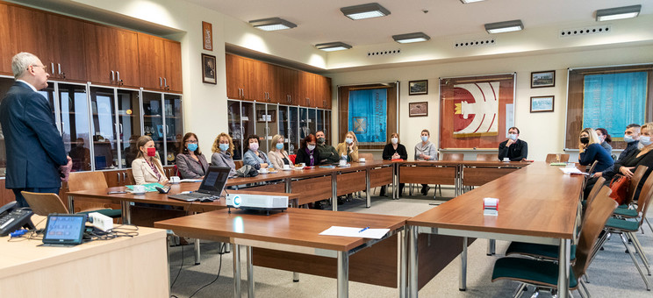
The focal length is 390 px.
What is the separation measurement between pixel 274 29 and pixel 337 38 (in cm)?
170

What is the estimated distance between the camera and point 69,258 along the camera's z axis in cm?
134

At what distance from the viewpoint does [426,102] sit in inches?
368

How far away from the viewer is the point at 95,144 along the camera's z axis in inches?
195

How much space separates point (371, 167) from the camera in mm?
6656

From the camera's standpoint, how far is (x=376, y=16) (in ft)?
21.5

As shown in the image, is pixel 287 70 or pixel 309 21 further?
pixel 287 70

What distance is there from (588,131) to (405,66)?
15.3 ft

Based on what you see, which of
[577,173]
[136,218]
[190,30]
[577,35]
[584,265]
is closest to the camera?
[584,265]

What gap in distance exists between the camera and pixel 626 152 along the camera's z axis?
16.7 ft

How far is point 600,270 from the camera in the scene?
328 cm

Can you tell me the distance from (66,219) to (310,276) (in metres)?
2.07

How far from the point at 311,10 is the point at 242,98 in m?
2.03

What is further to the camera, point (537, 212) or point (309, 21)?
point (309, 21)

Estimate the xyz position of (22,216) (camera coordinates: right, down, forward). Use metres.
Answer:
(-1.32, 0.30, 1.69)

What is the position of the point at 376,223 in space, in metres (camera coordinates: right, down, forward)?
(0.25, 0.37, 1.96)

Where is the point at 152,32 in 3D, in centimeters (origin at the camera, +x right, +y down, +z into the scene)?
(-274, -183, 611)

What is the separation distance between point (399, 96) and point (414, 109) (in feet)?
1.63

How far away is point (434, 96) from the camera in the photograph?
926cm

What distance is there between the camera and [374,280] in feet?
6.99

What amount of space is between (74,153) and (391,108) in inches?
272

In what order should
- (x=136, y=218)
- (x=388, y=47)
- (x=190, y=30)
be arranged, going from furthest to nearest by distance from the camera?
(x=388, y=47)
(x=190, y=30)
(x=136, y=218)

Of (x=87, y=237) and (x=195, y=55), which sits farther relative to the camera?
(x=195, y=55)
